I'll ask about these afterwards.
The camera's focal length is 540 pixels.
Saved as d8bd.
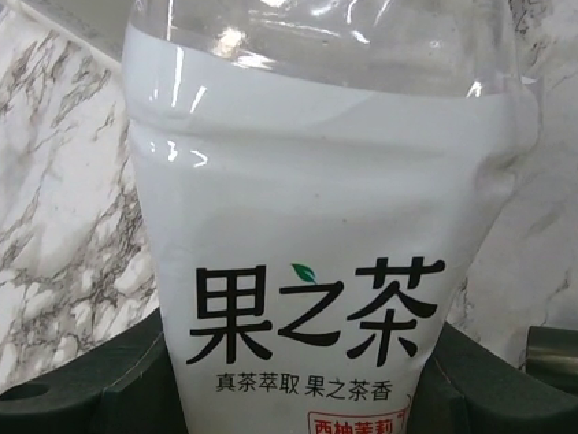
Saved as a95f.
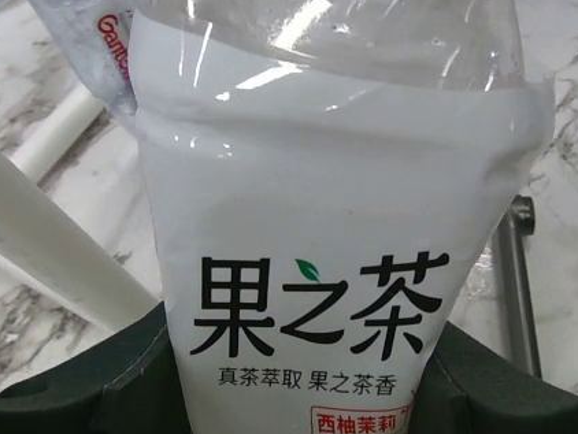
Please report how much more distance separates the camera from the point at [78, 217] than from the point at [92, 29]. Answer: roughly 11.7 centimetres
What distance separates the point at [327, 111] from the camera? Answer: roughly 7.2 centimetres
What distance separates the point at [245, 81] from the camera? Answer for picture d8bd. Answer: roughly 7.3 centimetres
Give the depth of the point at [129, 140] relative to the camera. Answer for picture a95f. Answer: roughly 42.8 centimetres
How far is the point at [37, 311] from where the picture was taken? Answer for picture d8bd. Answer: roughly 42.1 centimetres
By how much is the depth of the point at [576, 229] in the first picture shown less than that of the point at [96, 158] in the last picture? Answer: 18.6 centimetres
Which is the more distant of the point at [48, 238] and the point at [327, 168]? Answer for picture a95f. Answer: the point at [48, 238]
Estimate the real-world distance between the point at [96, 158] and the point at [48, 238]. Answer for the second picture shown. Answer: roughly 24.8 centimetres
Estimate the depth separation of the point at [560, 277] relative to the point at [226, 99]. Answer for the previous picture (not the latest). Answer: roughly 16.5 centimetres
